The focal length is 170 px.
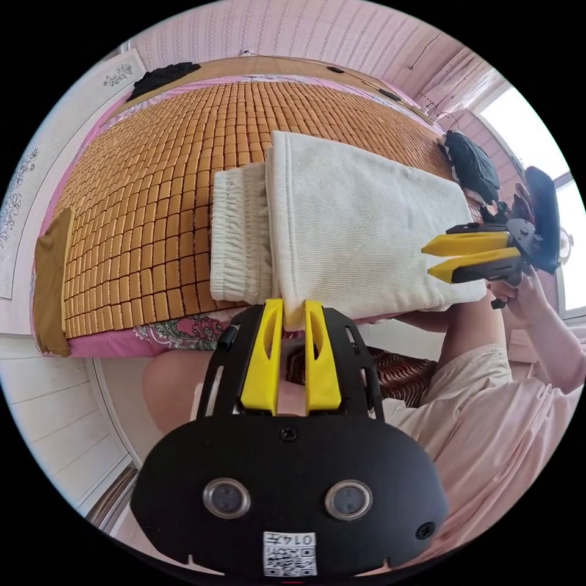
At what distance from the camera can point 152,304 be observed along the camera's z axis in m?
0.19

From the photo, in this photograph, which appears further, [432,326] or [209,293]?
[432,326]

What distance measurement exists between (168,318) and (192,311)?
0.04 meters

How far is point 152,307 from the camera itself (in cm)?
18.8

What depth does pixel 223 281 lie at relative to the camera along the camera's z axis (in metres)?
0.17

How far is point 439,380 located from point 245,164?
569 millimetres

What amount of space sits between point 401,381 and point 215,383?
14.92 inches

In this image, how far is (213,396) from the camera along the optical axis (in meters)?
0.06

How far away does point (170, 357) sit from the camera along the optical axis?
0.633 ft

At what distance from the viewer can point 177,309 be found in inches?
7.63

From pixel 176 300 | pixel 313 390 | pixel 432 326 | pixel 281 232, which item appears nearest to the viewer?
pixel 313 390

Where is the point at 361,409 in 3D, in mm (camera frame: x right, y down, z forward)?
(26, 43, 57)

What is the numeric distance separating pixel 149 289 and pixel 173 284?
0.04 meters

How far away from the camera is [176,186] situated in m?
0.21

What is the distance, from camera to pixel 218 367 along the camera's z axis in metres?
0.07

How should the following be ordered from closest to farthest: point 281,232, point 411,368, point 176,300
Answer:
1. point 281,232
2. point 176,300
3. point 411,368

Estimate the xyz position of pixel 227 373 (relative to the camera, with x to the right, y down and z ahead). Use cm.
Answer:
(-3.0, 3.3, 6.9)

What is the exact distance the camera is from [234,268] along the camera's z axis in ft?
0.55

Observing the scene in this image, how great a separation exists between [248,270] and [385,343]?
35.90 inches

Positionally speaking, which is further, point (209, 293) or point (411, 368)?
point (411, 368)

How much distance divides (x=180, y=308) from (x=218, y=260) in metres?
0.09

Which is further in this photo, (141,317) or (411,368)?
(411,368)

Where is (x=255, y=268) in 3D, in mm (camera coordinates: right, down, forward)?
(-40, -32, 170)
